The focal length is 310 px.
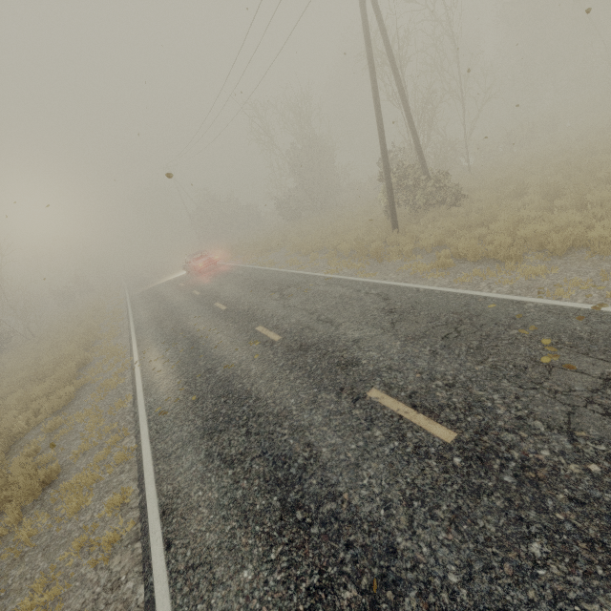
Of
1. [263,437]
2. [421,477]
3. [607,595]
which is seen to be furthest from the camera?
[263,437]

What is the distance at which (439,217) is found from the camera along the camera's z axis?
1330 cm

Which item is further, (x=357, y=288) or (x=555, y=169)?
(x=555, y=169)

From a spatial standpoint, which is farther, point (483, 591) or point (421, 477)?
point (421, 477)

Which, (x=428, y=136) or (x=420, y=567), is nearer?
(x=420, y=567)

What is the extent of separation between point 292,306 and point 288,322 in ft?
3.58

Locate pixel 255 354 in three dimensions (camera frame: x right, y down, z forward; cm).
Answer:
(-127, 124, 771)

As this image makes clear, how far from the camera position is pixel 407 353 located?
5.57m

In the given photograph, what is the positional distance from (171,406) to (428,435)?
5.71 meters

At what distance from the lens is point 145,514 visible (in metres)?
4.65

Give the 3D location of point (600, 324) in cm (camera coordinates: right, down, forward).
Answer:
(449, 28, 466)

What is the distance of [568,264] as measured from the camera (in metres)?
6.75

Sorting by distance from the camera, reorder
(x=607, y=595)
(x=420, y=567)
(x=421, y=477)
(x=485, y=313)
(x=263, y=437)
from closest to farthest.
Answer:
(x=607, y=595) < (x=420, y=567) < (x=421, y=477) < (x=263, y=437) < (x=485, y=313)

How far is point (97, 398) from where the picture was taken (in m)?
9.38

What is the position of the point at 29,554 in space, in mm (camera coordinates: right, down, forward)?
(-4481, 4032, 4953)

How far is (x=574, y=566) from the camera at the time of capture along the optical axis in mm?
2424

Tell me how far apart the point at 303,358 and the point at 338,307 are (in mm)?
2301

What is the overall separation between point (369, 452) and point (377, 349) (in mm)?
2313

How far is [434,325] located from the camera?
611 cm
